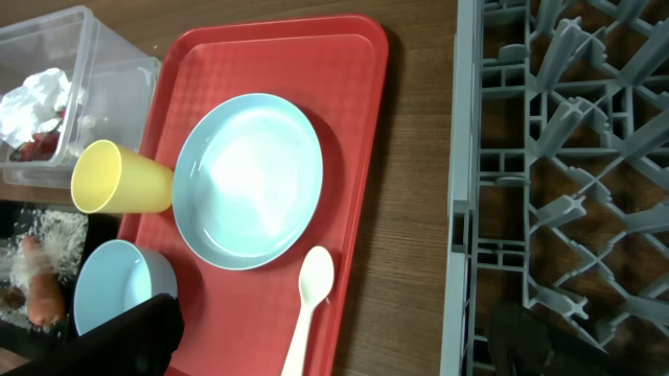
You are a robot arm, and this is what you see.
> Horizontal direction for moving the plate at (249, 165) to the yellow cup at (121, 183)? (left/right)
left
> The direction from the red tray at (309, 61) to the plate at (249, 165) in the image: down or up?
down
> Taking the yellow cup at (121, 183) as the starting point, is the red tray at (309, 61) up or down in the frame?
up
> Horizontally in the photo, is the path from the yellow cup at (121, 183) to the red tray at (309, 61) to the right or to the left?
right
